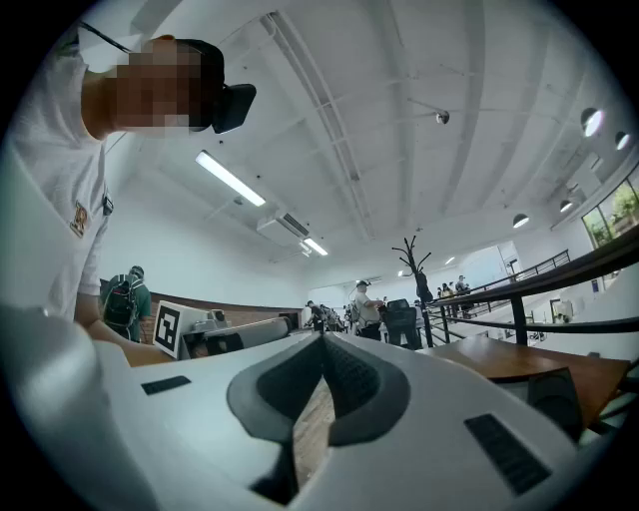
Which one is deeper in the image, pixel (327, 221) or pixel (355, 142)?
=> pixel (327, 221)
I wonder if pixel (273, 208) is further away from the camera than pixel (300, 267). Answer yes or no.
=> no
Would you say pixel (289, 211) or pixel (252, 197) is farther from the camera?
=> pixel (289, 211)
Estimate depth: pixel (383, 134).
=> approx. 2.19 metres
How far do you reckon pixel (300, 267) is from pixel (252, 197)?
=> approx. 3.85 metres
